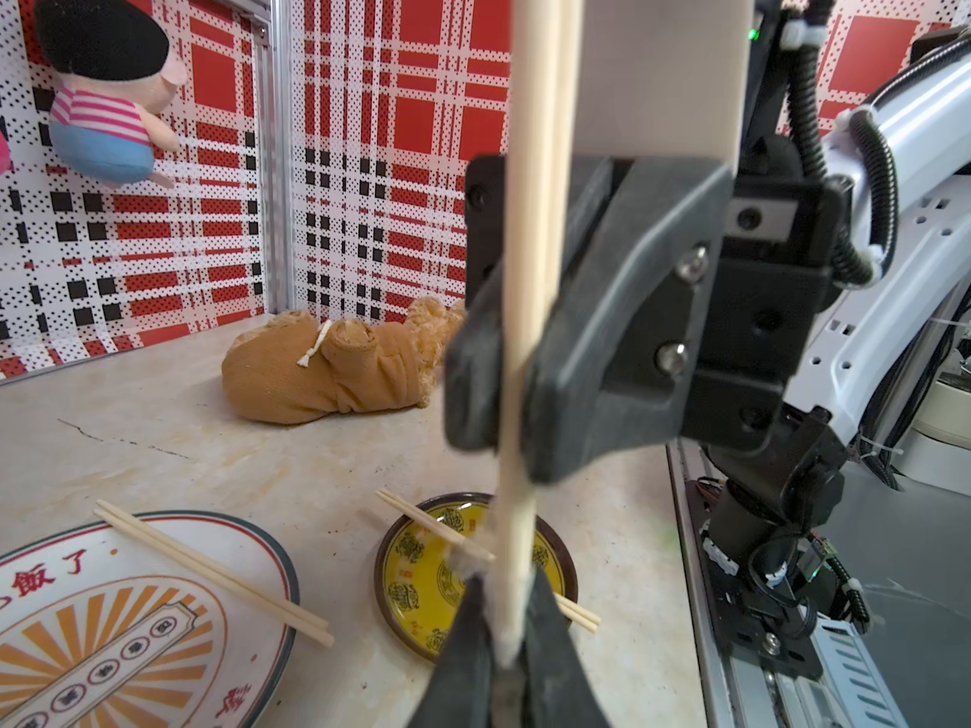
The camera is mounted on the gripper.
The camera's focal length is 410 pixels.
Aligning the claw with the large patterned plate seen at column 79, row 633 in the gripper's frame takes 9.7 inches left and 5.9 inches down.
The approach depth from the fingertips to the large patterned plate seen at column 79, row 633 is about 3.2 inches.
